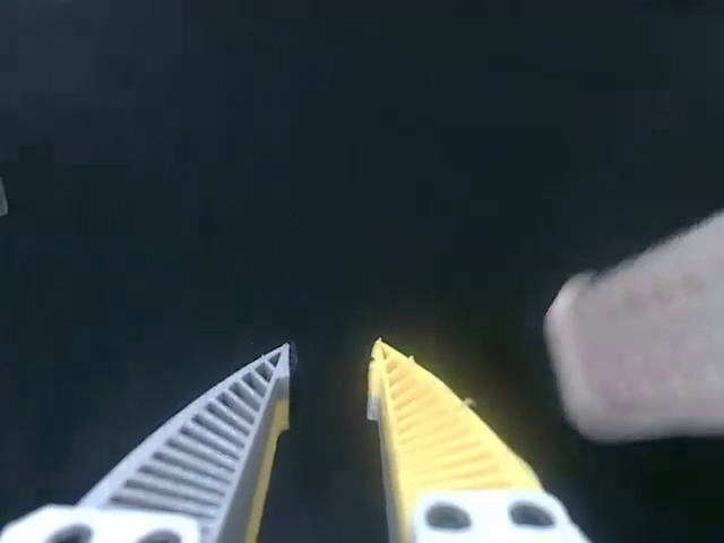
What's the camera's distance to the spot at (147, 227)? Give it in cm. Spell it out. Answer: Twenty-two centimetres.
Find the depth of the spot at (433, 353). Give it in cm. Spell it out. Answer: Twenty-two centimetres.
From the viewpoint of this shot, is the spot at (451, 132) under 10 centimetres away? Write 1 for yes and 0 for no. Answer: 0
